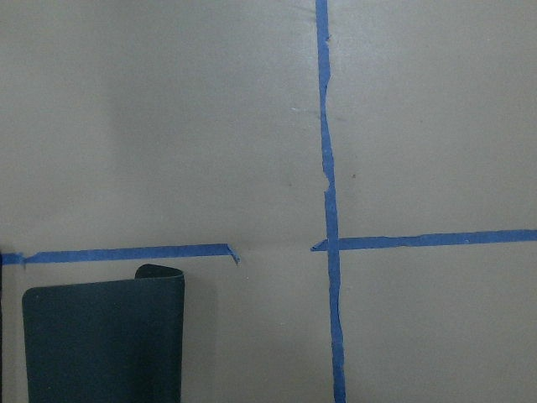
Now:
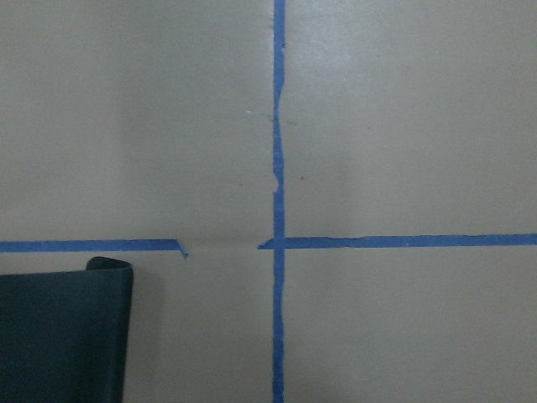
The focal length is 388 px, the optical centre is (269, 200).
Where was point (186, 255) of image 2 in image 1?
[238, 260]
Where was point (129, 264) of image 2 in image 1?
[180, 271]
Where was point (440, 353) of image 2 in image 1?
[507, 352]
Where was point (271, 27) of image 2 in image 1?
[313, 19]
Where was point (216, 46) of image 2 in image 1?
[258, 43]
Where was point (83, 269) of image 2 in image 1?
[133, 277]
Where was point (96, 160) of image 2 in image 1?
[141, 166]
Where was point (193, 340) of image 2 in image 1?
[248, 347]
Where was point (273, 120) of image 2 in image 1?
[320, 117]
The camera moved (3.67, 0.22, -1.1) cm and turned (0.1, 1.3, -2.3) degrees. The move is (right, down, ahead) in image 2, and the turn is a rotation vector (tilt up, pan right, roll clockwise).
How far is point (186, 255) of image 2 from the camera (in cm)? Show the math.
Match in image 1: (238, 260)
Lens distortion: small
Corrected for the turn = (238, 260) rotated by (-0.1, -1.3, 2.3) degrees = (227, 259)
Shift in x = 227 - 186 = 41 px
Pixels from centre = 227 - 269 = -42 px
Depth = (focal length * move right - pixels from centre * move ahead) / shift = (388 * 3.67 - (-42) * (-1.1)) / 41 = (1423.96 - 46.2) / 41 = 1377.76 / 41 = 33.6 cm
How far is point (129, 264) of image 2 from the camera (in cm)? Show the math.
Match in image 1: (180, 271)
Lens distortion: small
Corrected for the turn = (180, 271) rotated by (-0.1, -1.3, 2.3) degrees = (168, 268)
Shift in x = 168 - 129 = 39 px
Pixels from centre = 168 - 269 = -101 px
Depth = (focal length * move right - pixels from centre * move ahead) / shift = (388 * 3.67 - (-101) * (-1.1)) / 39 = (1423.96 - 111.1) / 39 = 1312.86 / 39 = 33.7 cm
